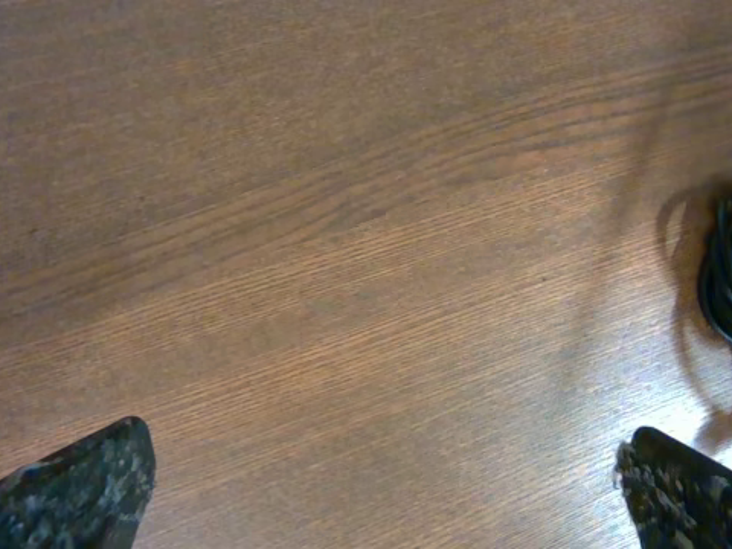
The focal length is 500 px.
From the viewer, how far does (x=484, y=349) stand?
0.861 ft

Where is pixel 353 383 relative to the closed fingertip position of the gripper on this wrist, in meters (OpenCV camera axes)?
(-0.012, 0.022, 0.162)

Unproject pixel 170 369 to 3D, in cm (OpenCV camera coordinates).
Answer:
(-9.7, 4.8, 25.4)

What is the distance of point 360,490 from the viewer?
0.25m

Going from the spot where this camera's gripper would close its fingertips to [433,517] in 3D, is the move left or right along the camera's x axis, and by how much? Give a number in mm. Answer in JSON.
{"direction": "right", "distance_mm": 29}

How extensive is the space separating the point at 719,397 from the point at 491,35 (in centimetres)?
24.8

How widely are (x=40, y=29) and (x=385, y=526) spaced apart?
0.32 metres

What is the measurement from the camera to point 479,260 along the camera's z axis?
270mm

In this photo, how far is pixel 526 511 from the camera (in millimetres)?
250

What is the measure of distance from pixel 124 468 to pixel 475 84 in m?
0.27

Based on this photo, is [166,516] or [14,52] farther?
[14,52]

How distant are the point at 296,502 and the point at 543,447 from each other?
0.427ft

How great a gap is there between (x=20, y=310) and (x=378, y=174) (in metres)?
0.19

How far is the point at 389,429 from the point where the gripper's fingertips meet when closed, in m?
0.17

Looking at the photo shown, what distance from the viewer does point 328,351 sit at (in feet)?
0.85

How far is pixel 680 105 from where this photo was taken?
0.29 metres

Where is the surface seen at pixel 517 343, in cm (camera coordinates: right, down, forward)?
(8.3, 3.8, 26.4)

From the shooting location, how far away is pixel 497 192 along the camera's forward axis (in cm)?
27.6

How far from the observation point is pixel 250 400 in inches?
9.97

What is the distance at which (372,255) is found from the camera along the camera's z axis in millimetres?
268

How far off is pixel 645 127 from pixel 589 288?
4.26 inches

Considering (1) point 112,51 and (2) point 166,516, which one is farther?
(1) point 112,51

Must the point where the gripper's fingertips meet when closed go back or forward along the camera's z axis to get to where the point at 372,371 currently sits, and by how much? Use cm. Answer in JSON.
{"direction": "forward", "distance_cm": 16.3}

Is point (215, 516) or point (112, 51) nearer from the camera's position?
point (215, 516)

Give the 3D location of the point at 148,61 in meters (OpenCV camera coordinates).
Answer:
(-0.119, -0.117, 0.279)
